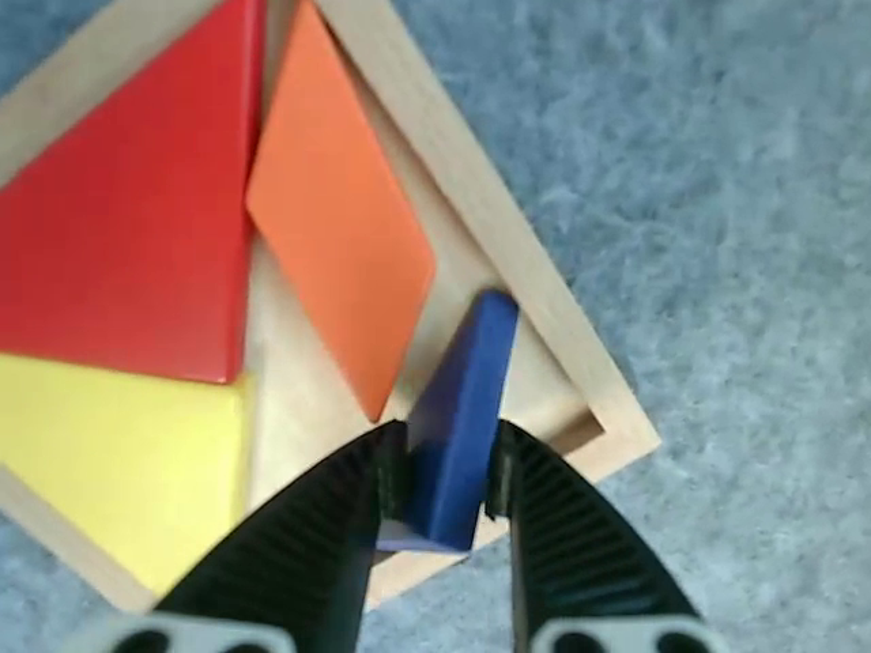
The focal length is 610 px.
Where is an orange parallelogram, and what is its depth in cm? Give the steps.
Pixel: (334, 231)
Opposite edges: (267, 242), (399, 182)
Span in the image = sqrt((399 - 267)**2 + (242 - 182)**2) = 145 px
Real span ~ 2.5 cm
Distance from the camera = focal length * real span / span in the image = 610 * 2.5 / 145 = 10.5 cm
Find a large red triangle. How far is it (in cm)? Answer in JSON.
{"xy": [135, 231], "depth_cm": 10.5}
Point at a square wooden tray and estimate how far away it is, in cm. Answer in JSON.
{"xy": [511, 267], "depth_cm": 11.4}
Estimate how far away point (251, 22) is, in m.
0.095
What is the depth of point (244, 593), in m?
0.079
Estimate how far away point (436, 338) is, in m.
0.124
